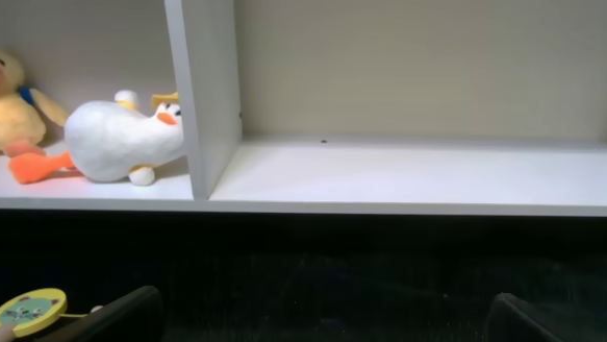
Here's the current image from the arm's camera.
> The white goose plush at x=123, y=142, left or right of the fingertips, and how much?
Something like 19.7 centimeters left.
> How far is the white goose plush at x=123, y=142 beyond where the jaws currently end, along the gripper axis?
Around 22.8 centimeters to go.
